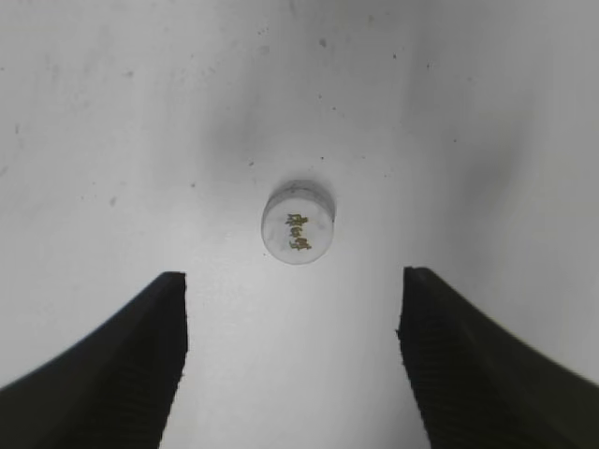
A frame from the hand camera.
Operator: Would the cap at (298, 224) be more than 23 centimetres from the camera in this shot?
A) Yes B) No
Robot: B
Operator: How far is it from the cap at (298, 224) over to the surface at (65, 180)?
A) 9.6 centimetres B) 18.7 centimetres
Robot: A
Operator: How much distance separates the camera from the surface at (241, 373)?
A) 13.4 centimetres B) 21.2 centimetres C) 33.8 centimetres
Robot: B
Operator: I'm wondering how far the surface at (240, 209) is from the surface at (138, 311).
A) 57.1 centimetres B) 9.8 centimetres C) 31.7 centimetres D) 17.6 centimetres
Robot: B
